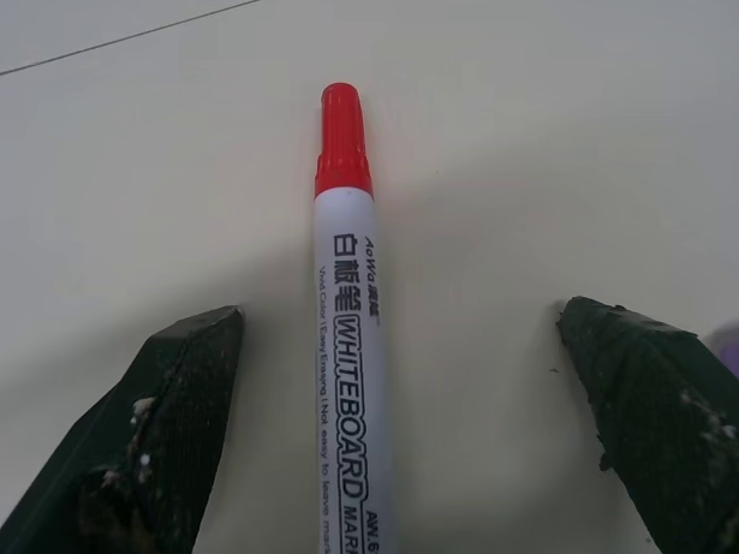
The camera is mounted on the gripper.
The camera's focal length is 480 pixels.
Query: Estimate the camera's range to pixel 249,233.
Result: 11.5 centimeters
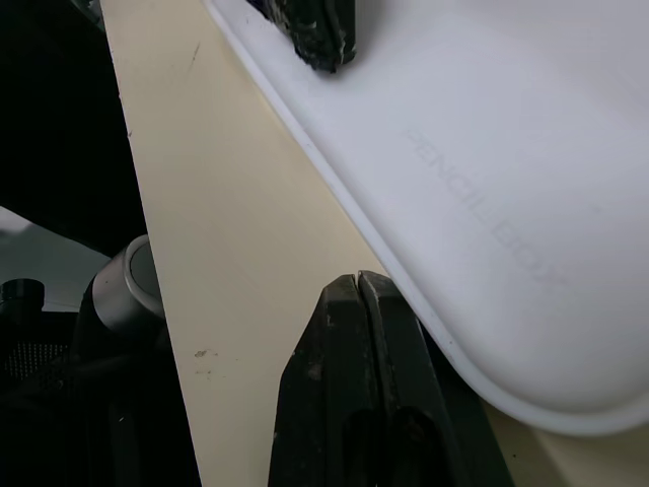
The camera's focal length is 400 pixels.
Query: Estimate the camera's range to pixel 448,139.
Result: 10.3 centimeters
